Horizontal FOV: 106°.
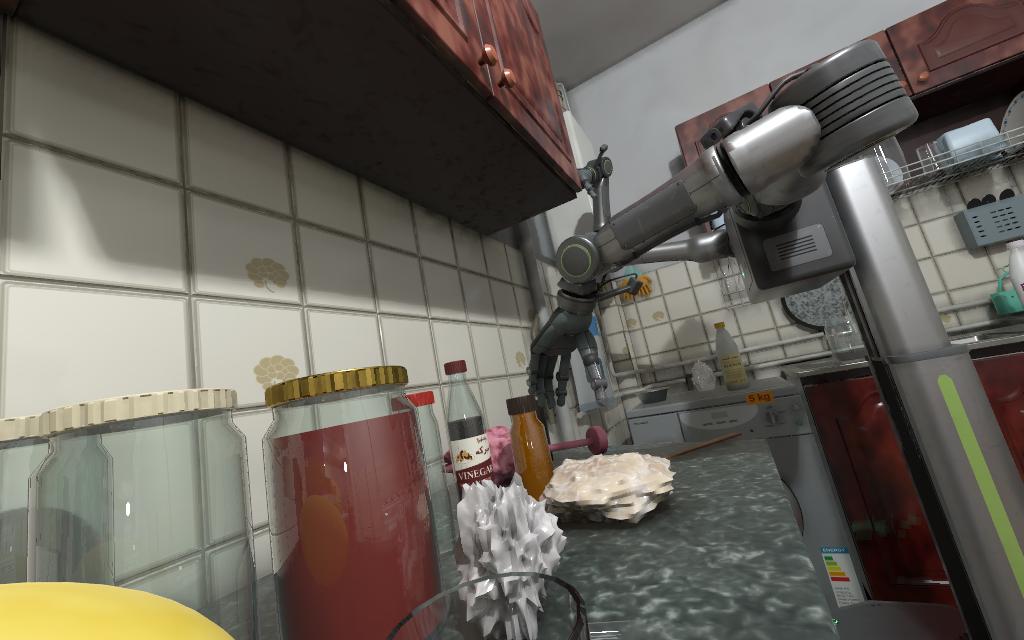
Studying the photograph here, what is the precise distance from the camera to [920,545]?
4.085 ft

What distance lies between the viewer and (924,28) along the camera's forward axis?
1.478 meters

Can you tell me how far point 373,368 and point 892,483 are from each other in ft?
5.738

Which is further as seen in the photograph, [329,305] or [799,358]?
[799,358]

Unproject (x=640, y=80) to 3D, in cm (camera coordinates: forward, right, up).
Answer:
(229.8, 75.5, 140.7)

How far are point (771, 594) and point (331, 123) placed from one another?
0.803 metres

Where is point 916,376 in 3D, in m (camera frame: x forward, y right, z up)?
(0.803, 0.831, -0.116)

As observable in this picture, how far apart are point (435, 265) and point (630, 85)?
2054 mm

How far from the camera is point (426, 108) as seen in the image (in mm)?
668

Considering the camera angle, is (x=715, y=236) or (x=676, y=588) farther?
(x=715, y=236)

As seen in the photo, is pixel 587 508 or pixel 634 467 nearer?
pixel 587 508

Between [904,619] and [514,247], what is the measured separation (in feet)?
4.941

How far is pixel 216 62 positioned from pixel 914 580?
85.54 inches

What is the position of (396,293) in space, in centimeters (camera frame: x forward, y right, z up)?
(82.4, -24.3, 5.6)

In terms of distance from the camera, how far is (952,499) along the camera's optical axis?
2.544ft

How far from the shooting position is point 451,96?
2.141ft

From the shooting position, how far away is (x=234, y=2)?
1.478 ft

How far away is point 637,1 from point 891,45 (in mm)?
1111

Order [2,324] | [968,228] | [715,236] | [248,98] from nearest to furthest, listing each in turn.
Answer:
[2,324], [248,98], [715,236], [968,228]

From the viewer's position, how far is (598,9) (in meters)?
1.996

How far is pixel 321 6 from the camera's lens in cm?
47.3

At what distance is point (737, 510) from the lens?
394 mm

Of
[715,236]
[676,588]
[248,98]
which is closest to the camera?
[676,588]
